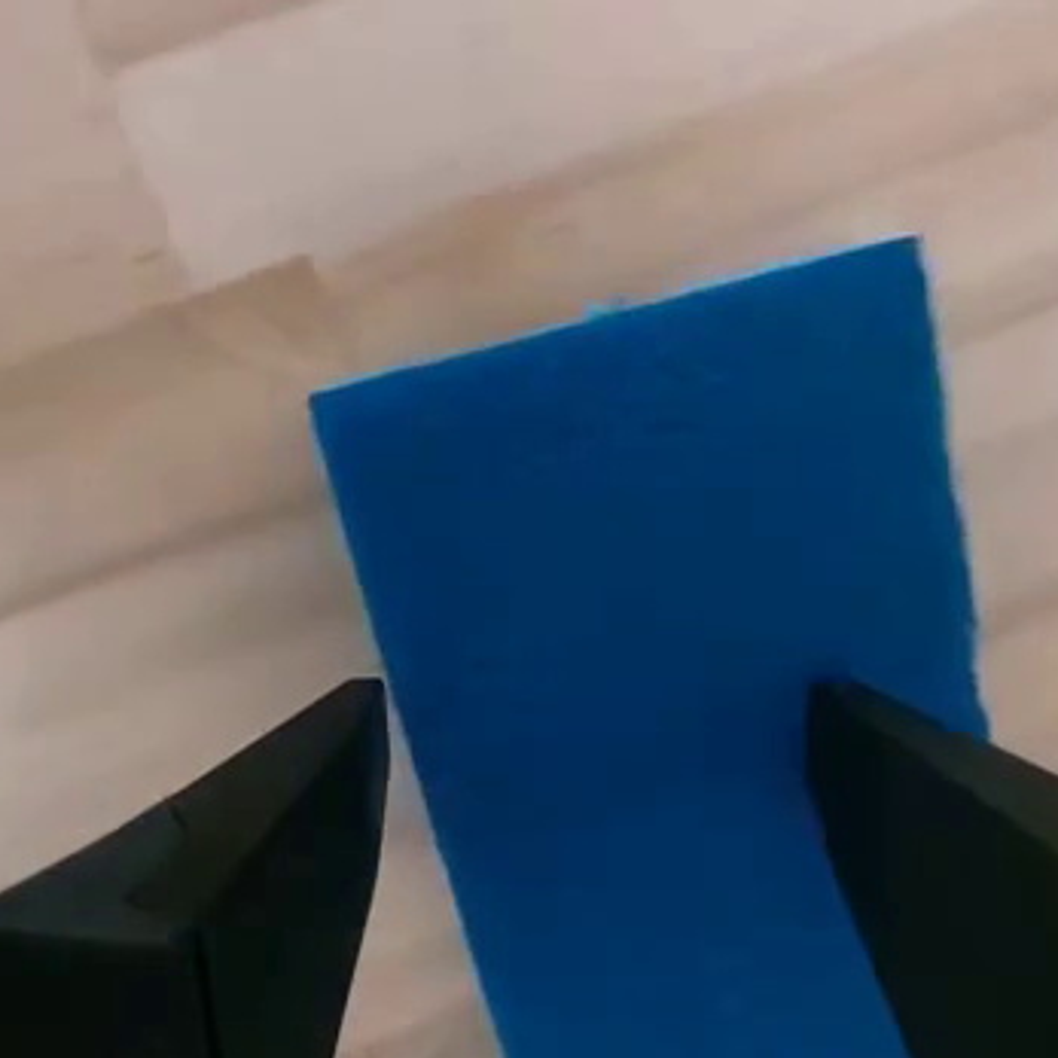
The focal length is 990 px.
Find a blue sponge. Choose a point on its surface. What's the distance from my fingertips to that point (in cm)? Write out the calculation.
Where the fingertips would meet: at (608, 730), depth ~ 11.0 cm
Blue sponge: at (641, 489), depth ~ 10.0 cm
Ahead = object depth - fingertip depth = 10.0 - 11.0 = -1.0 cm
Right of the fingertips ~ 0.2 cm
Down from the fingertips ~ -2.6 cm
Total distance = sqrt(ahead**2 + right**2 + down**2) = sqrt((-1.0)**2 + 0.2**2 + (-2.6)**2) = 2.8 cm
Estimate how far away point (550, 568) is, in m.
0.101
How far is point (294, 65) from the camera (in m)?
0.098
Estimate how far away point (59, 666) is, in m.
0.110
